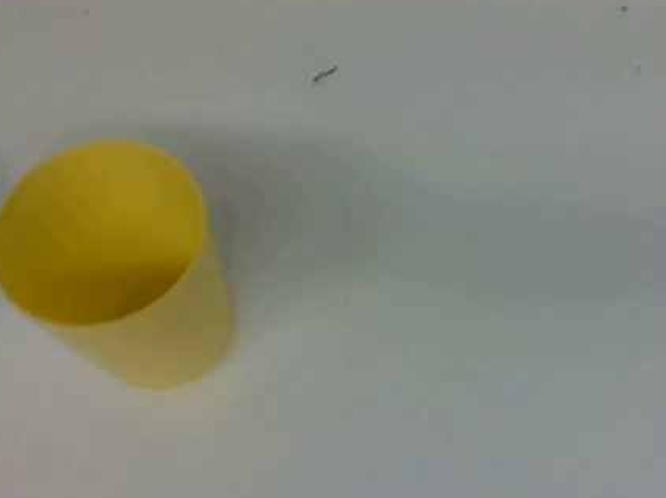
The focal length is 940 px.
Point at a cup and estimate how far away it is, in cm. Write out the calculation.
Pixel: (101, 249)
Opposite edges: (74, 148), (135, 384)
Span in pixels = √((135 − 74)² + (384 − 148)²) = 244 px
Actual span ≈ 9.7 cm
Depth = focal length × actual span ÷ span in pixels = 940 × 9.7 ÷ 244 = 37.4 cm
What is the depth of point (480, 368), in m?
0.398
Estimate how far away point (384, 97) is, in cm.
45.3
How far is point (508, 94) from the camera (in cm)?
44.9
